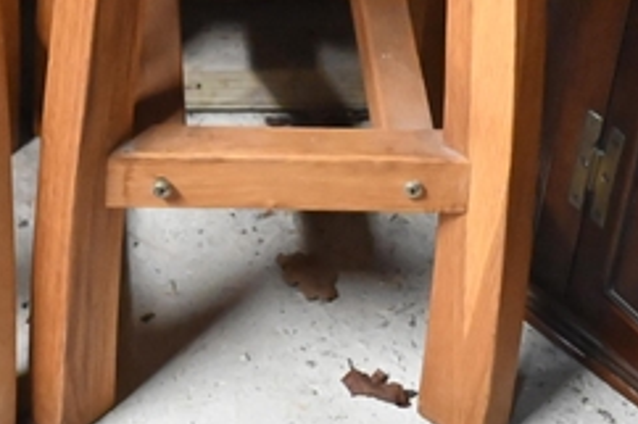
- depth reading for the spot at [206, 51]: 2.5m
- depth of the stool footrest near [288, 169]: 2.0m
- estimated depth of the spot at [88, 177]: 1.9m
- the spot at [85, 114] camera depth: 1.9m
